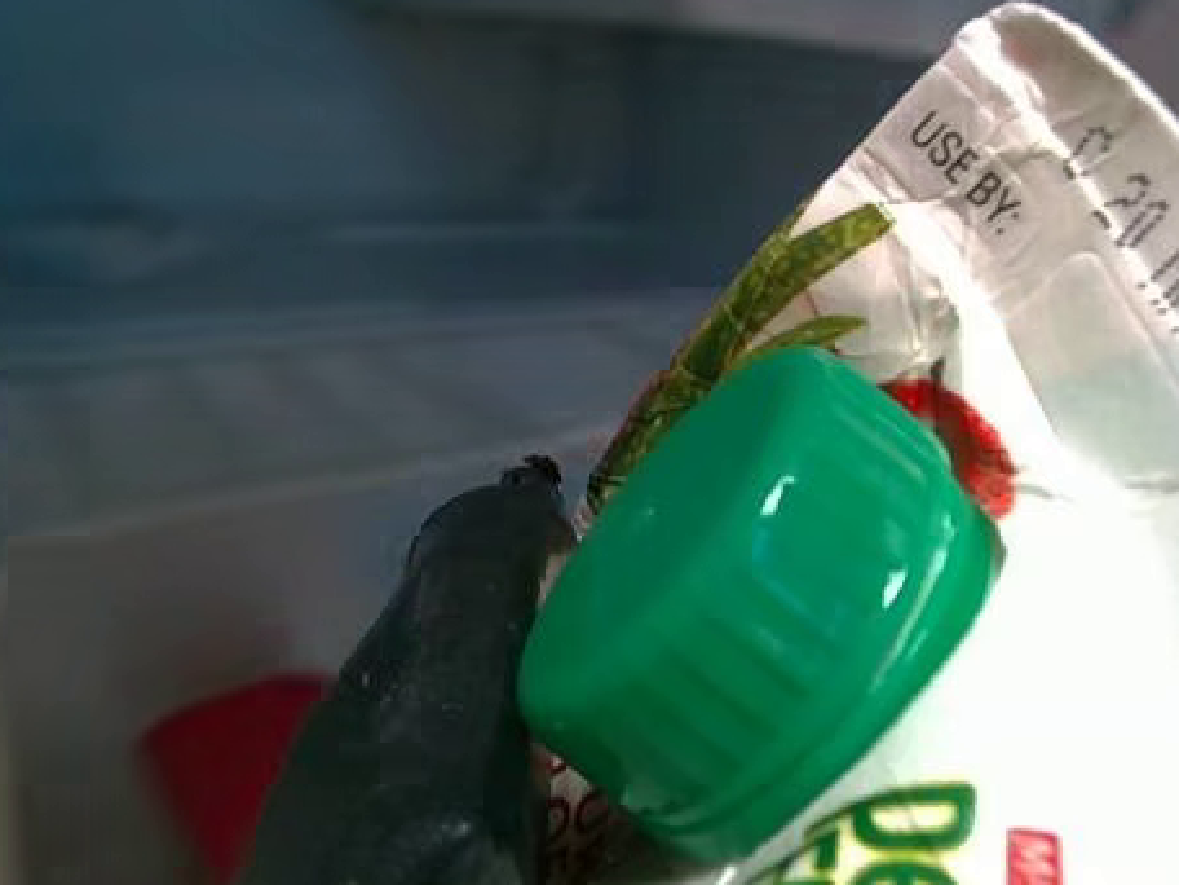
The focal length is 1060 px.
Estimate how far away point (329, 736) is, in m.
0.063
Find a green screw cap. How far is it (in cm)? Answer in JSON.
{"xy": [789, 565], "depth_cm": 5.8}
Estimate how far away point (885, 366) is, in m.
0.064
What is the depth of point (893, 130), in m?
0.071
